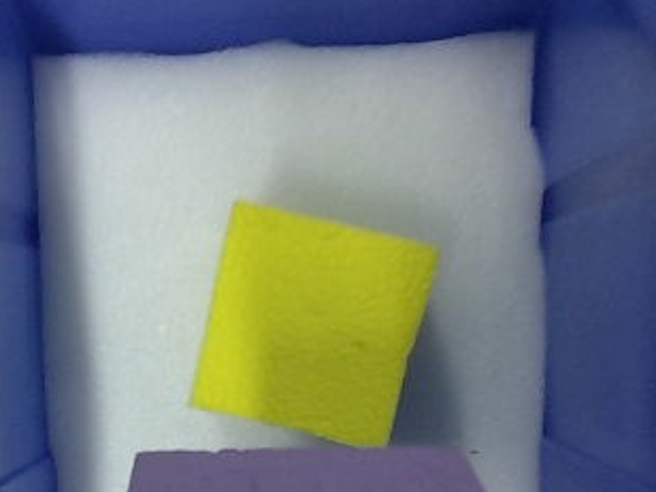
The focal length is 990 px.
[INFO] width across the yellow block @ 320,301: 57 mm
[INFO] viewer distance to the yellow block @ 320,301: 276 mm
